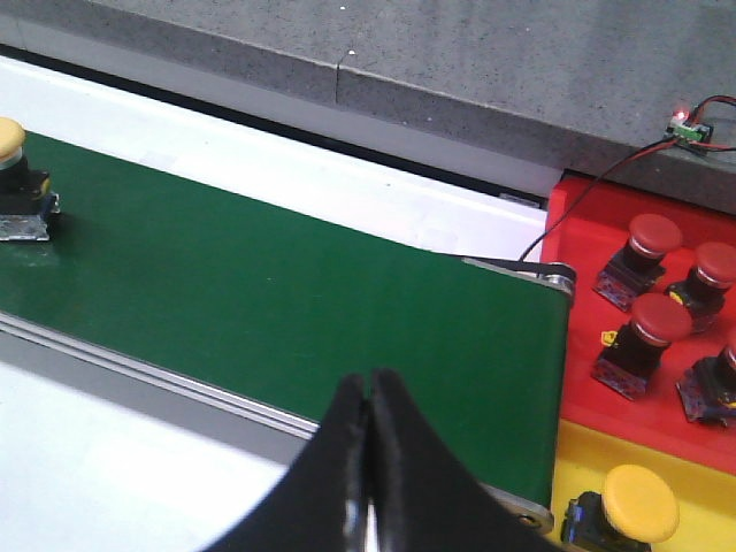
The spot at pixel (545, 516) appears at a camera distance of twenty-eight centimetres.
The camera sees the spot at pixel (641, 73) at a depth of fifty-four centimetres.
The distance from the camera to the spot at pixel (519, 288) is thirty-eight centimetres.
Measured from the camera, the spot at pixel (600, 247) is fifty-one centimetres away.
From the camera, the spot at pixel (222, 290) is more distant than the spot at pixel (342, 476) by twenty-eight centimetres.
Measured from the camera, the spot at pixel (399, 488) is seven centimetres away.
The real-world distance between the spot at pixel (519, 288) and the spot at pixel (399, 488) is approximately thirty-two centimetres.
